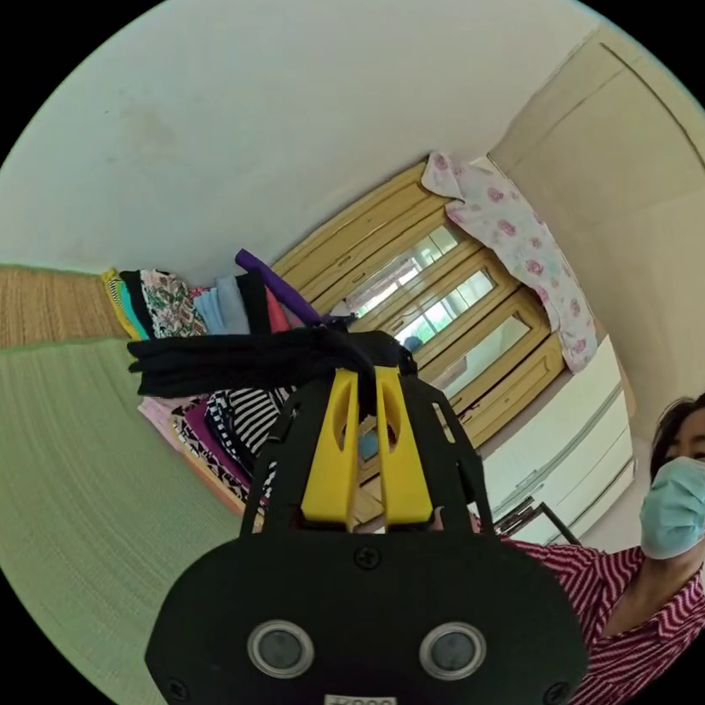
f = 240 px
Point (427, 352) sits 1508mm from the camera.
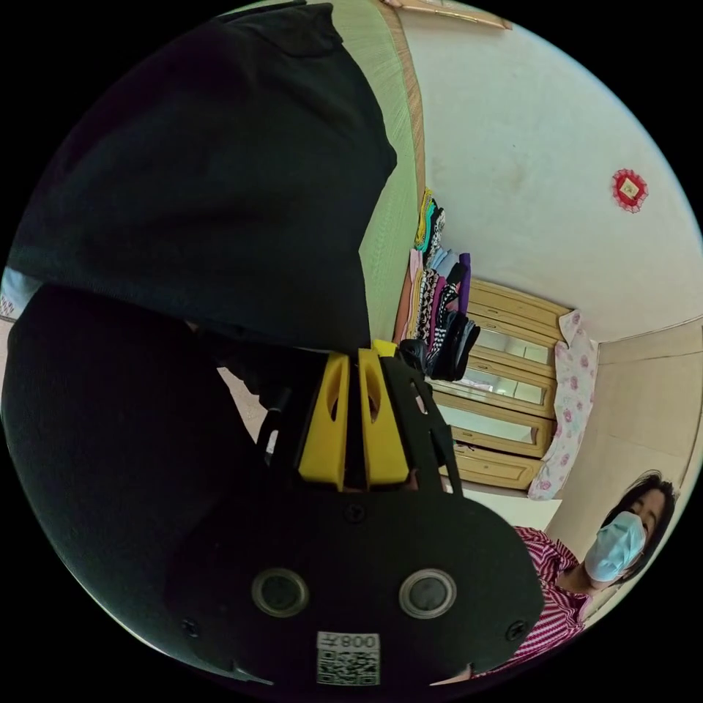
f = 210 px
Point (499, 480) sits 1448mm from the camera.
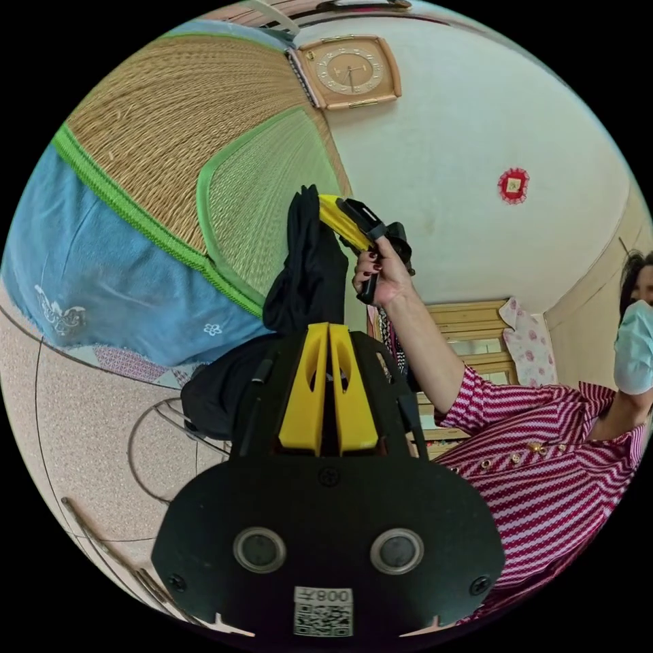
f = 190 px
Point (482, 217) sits 962mm from the camera.
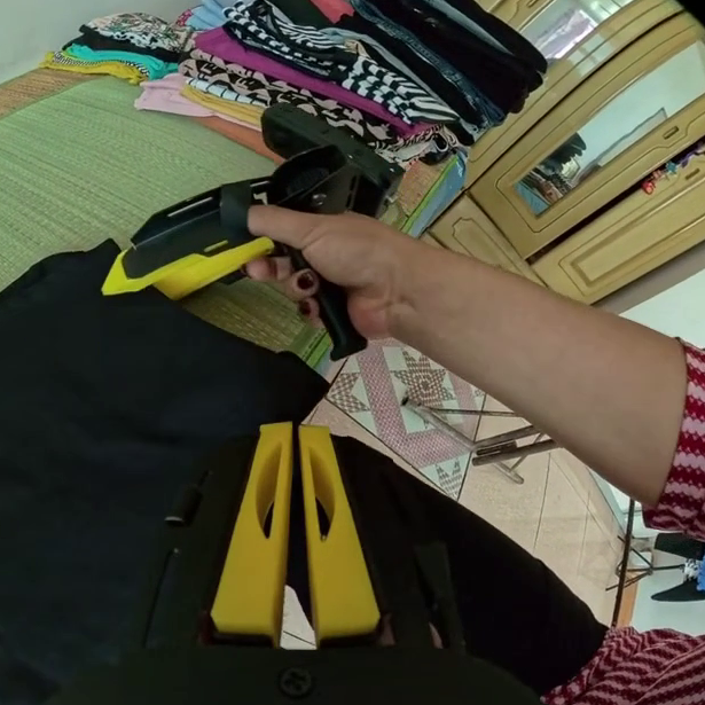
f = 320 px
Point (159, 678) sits 28mm from the camera.
